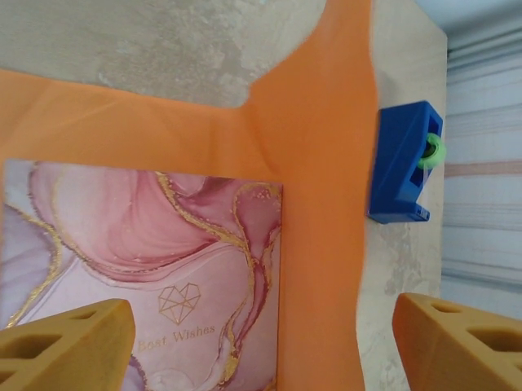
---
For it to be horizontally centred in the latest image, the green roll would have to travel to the left.
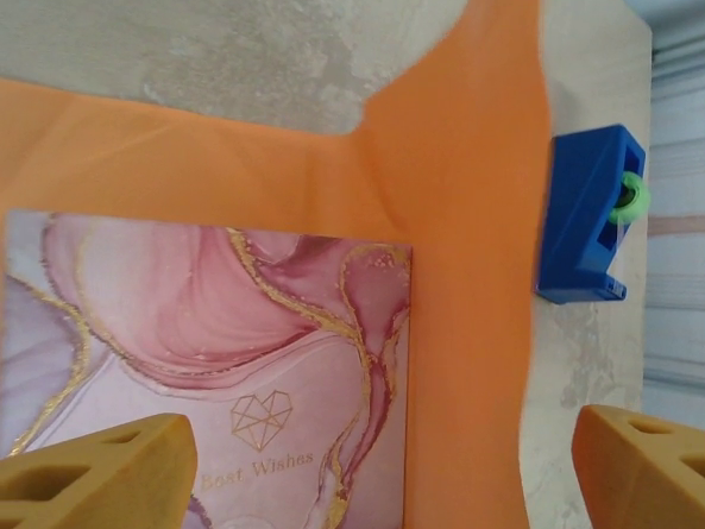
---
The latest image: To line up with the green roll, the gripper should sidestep right.
